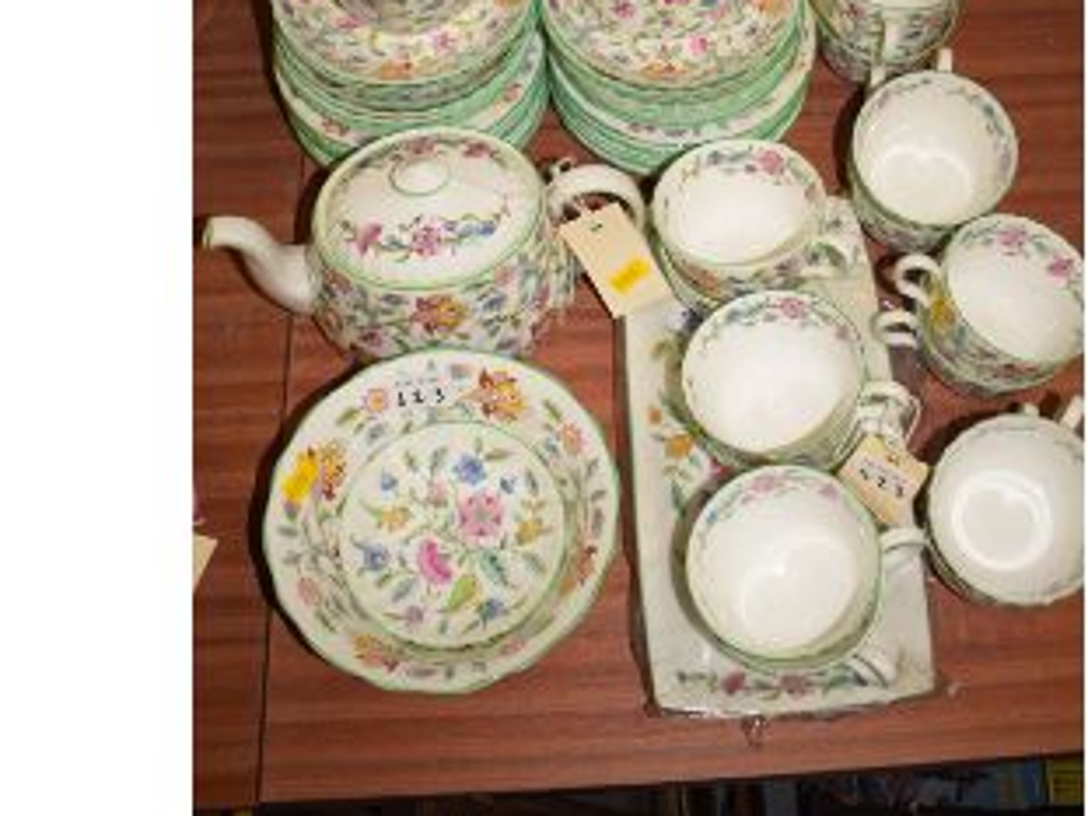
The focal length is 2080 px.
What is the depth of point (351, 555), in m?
0.995
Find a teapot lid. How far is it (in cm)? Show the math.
Location: (428, 208)
Edges: (316, 229), (540, 187)
Size in the image = √((540 - 316)² + (229 - 187)²) = 228 px
Actual size ≈ 11.1 cm
Distance from the camera = focal length × actual size / size in the image = 2080 × 11.1 / 228 = 101.3 cm
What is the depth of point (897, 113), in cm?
114.2
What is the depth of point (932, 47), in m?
1.159
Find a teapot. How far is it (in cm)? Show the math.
Location: (428, 246)
Edges: (208, 246), (645, 211)
Size in the image = √((645 - 208)² + (246 - 211)²) = 438 px
Actual size ≈ 21.4 cm
Distance from the camera = focal length × actual size / size in the image = 2080 × 21.4 / 438 = 101.6 cm
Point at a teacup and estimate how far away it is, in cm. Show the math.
Location: (792, 572)
Edges: (708, 502), (897, 663)
Size in the image = √((897 - 708)² + (663 - 502)²) = 248 px
Actual size ≈ 12.0 cm
Distance from the camera = focal length × actual size / size in the image = 2080 × 12.0 / 248 = 100.6 cm
